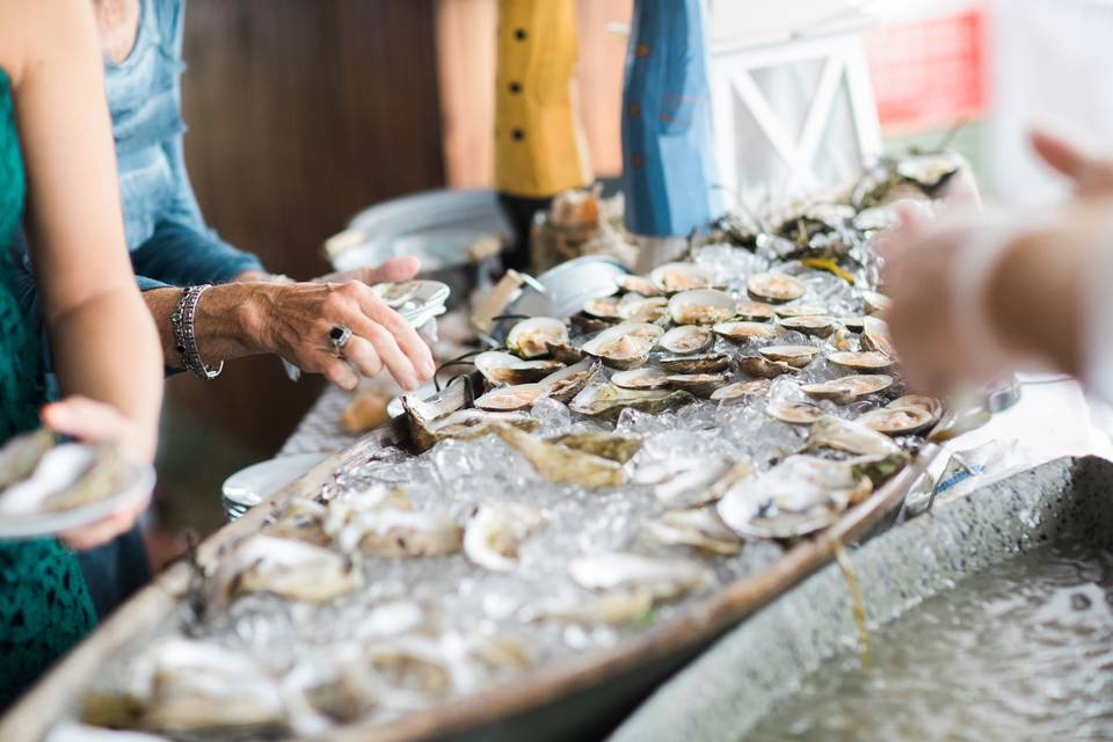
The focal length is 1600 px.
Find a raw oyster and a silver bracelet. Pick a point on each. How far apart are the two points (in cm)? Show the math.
Raw oyster: pixel (792, 497), depth ≈ 99.1 cm
Silver bracelet: pixel (189, 334), depth ≈ 123.3 cm
Difference in the image plane ≈ 44.3 cm
Depth difference = 123.3 − 99.1 = 24.2 cm
Distance = √(difference in the image plane² + depth difference²) = √(44.3² + 24.2²) = 50.5 cm
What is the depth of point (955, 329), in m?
0.876
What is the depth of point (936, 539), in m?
1.021
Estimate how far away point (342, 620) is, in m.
0.916
